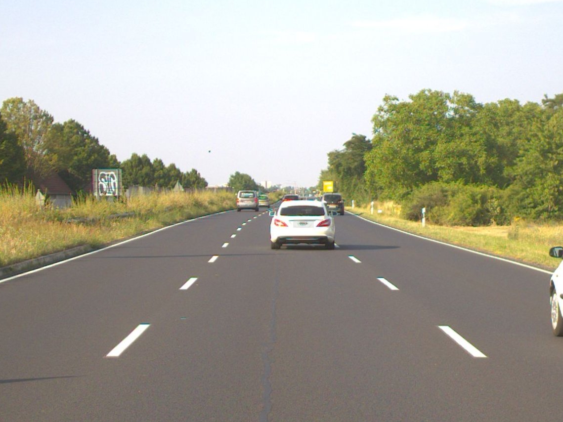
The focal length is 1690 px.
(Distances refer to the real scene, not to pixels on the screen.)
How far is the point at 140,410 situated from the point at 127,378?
2.12 metres

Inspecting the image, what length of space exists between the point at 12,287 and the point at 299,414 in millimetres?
17110

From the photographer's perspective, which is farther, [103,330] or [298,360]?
[103,330]

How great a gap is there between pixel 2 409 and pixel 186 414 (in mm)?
1325

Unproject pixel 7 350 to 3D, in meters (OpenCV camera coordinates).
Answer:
(-2.76, 1.40, 17.10)

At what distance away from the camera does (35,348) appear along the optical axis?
55.9 ft

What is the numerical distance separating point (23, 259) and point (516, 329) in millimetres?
16742

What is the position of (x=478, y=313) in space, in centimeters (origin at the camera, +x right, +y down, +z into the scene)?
(263, 136, 2260)

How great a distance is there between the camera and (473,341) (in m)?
18.2

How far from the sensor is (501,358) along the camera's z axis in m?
16.2

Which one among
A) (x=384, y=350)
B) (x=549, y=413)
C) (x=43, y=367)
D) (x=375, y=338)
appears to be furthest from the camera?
(x=375, y=338)

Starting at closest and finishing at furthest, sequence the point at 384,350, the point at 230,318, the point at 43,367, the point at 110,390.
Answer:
the point at 110,390 → the point at 43,367 → the point at 384,350 → the point at 230,318

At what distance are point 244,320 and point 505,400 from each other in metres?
8.22

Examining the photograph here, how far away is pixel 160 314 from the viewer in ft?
73.1

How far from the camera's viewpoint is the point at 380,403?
1258 cm

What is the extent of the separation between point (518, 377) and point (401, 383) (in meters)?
1.14

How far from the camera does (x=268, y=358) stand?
16064 millimetres

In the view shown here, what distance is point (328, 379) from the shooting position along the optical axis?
14.4 metres

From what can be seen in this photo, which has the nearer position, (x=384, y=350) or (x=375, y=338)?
(x=384, y=350)

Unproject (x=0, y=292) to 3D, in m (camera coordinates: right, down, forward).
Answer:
(-4.46, 1.29, 26.91)

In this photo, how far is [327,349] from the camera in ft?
55.9

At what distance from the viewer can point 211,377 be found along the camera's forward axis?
14565 millimetres

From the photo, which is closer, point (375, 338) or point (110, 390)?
point (110, 390)
